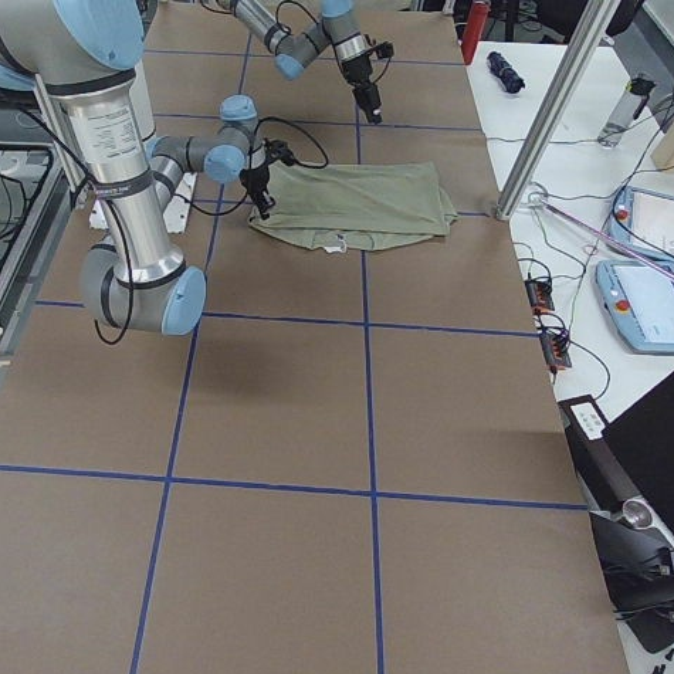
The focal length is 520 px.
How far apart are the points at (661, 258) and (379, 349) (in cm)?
90.9
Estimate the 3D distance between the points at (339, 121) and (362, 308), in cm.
76.9
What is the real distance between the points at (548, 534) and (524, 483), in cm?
9.8
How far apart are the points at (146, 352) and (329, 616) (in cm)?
64.8
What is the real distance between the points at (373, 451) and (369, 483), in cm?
6.6
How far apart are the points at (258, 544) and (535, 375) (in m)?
0.70
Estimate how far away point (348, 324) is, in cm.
123.6
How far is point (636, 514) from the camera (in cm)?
105.8
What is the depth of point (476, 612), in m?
0.89
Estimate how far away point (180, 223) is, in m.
1.41
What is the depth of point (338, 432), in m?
1.08
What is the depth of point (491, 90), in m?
1.99
